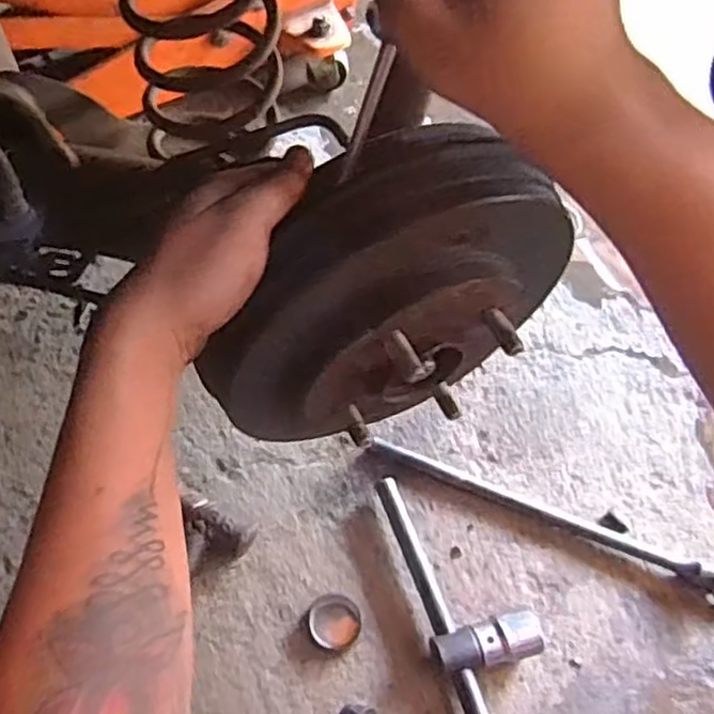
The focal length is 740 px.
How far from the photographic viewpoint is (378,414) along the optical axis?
0.463 m

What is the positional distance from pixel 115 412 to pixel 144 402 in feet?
0.045

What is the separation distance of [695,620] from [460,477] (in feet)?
0.837

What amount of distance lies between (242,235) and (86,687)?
0.194 m

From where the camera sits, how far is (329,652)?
69.7 centimetres

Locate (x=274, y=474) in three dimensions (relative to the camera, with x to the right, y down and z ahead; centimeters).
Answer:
(-9.1, 12.4, 77.1)

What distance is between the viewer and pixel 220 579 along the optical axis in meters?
0.714

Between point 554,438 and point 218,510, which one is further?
point 554,438

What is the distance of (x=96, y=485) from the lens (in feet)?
0.946

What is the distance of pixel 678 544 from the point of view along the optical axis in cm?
80.3

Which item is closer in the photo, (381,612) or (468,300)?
(468,300)

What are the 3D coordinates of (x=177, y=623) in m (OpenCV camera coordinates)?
(-0.076, 0.112, 0.299)

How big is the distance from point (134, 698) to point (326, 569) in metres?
0.473

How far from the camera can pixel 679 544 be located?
2.633 ft

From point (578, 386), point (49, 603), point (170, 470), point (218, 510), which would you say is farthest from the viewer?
point (578, 386)

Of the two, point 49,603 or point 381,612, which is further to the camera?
point 381,612

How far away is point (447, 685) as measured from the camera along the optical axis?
2.264 feet

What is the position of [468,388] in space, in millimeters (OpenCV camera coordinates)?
(119, 36, 856)

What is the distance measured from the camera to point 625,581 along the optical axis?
0.775m

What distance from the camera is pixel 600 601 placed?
2.499 ft

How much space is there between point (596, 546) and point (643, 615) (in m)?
0.074

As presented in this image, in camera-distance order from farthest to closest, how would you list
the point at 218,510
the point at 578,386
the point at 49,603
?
the point at 578,386 → the point at 218,510 → the point at 49,603

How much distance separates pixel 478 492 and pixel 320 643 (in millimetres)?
230
